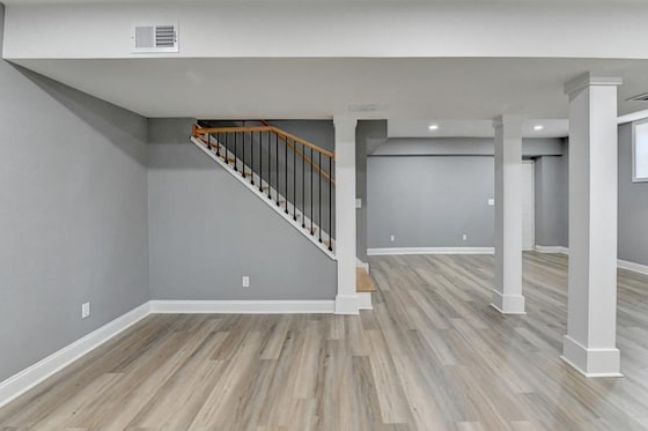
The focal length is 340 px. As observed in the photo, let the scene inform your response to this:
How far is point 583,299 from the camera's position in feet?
8.66

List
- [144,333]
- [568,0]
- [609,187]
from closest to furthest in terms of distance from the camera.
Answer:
[568,0]
[609,187]
[144,333]

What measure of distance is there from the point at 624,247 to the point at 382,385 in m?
6.40

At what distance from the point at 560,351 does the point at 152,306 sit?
4356mm

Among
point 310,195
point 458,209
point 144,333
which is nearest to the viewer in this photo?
point 144,333

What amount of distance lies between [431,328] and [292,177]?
10.3ft

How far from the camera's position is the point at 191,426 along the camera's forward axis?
2114 mm

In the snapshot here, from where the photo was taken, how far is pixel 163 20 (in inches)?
88.0

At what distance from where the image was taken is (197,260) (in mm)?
4193

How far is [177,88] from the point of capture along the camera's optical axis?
115 inches

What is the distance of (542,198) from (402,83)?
7280 mm

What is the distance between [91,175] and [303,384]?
8.74 feet

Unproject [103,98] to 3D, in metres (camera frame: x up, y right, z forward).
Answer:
(1.11, -2.07, 3.26)

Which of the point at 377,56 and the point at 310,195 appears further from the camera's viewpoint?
the point at 310,195

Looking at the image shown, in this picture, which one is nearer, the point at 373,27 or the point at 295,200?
the point at 373,27

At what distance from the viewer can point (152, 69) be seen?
8.16ft

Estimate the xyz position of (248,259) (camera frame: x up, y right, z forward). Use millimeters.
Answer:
(-529, -910, 4176)

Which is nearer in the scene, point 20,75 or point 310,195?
point 20,75

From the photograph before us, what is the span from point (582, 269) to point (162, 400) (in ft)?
10.7

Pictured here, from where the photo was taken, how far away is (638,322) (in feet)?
11.9

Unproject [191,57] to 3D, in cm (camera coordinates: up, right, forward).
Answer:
(105, -87, 226)

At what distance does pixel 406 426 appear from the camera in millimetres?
2056

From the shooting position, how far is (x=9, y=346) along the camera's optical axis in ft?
7.94
